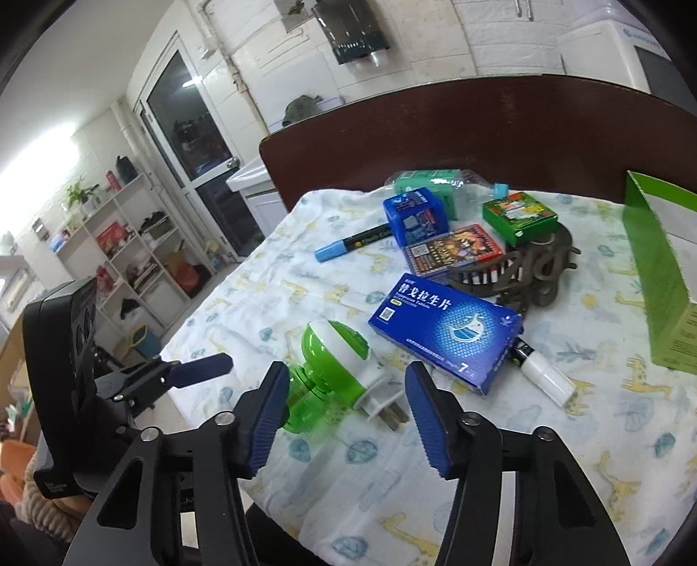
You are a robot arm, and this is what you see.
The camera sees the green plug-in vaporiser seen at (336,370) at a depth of 151 mm.
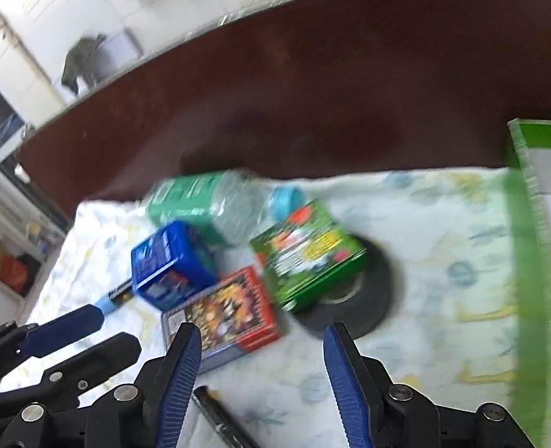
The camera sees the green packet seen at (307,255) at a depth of 201 mm.
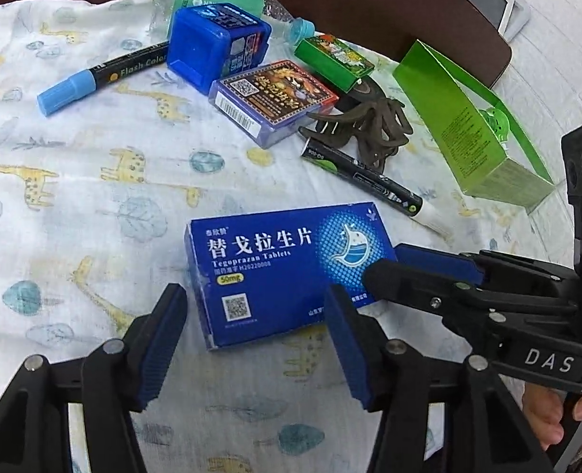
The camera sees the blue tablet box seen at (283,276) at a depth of 121 mm.
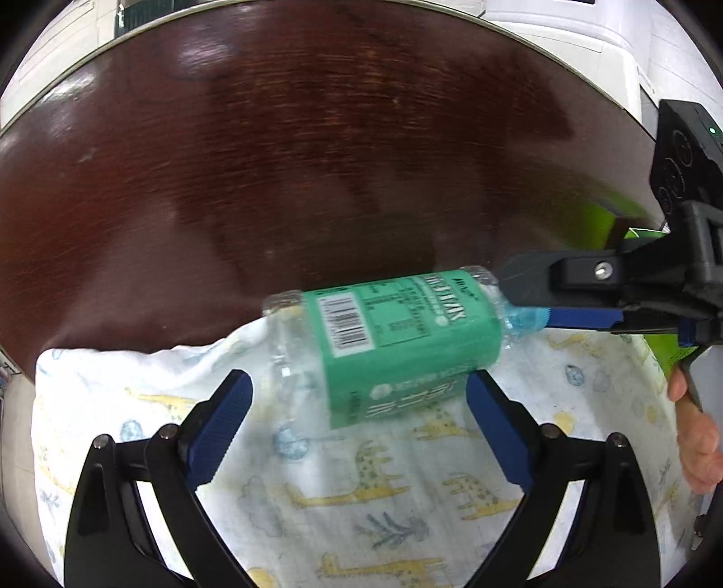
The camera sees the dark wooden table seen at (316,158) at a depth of 85 mm.
